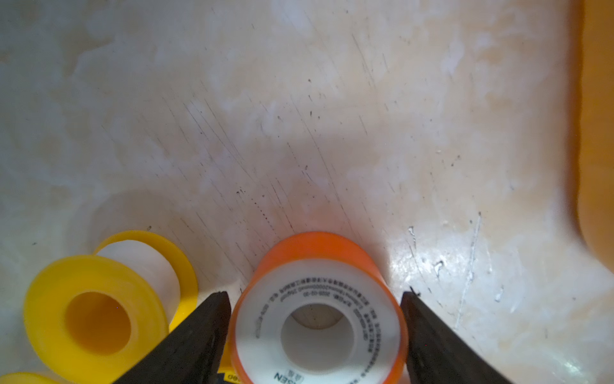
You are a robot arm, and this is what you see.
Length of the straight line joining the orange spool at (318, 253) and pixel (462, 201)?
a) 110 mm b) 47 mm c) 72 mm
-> c
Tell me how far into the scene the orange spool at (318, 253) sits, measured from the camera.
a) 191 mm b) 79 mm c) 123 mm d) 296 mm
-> b
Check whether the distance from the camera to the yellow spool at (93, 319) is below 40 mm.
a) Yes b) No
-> b
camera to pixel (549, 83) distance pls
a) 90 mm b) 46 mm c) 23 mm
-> a
